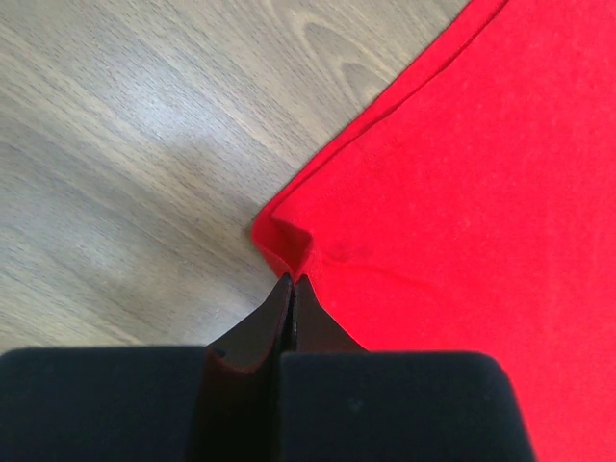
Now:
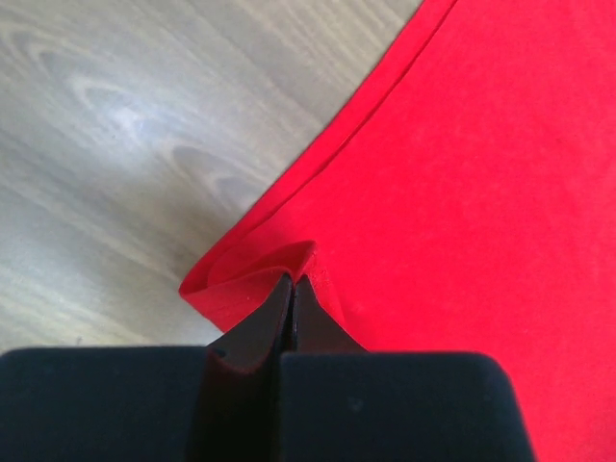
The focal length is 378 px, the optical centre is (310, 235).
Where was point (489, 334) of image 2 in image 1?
[583, 270]
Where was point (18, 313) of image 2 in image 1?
[143, 182]
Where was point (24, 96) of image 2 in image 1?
out of view
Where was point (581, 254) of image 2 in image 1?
out of view
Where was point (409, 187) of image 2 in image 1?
[523, 99]
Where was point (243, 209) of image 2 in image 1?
[365, 99]
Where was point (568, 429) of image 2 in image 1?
out of view
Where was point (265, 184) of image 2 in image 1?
[388, 75]
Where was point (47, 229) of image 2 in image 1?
[177, 94]
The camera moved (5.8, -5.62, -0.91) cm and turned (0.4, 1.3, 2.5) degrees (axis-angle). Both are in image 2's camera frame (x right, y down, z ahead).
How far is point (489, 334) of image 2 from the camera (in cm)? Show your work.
In image 1: (583, 270)
Lens distortion: small
Corrected for the turn = (583, 270) rotated by (-0.4, -1.3, -2.5) degrees = (572, 261)
Disparity in x = 572 − 489 = 83 px
Pixels from centre = 572 − 310 = 262 px
Depth = (focal length × move right − pixels from centre × move ahead) / disparity = (378 × 5.8 − 262 × (-0.91)) / 83 = (2192.4 − (-238.42)) / 83 = 2430.82 / 83 = 29.3 cm
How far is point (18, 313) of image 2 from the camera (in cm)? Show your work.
In image 1: (143, 182)
Lens distortion: small
Corrected for the turn = (143, 182) rotated by (-0.4, -1.3, -2.5) degrees = (131, 192)
Disparity in y = 192 − 313 = -121 px
Pixels from centre = 192 − 235 = -43 px
Depth = (focal length × move down − pixels from centre × move ahead) / disparity = (378 × (-5.62) − (-43) × (-0.91)) / (-121) = (-2124.36 − 39.13) / (-121) = -2163.49 / (-121) = 17.9 cm
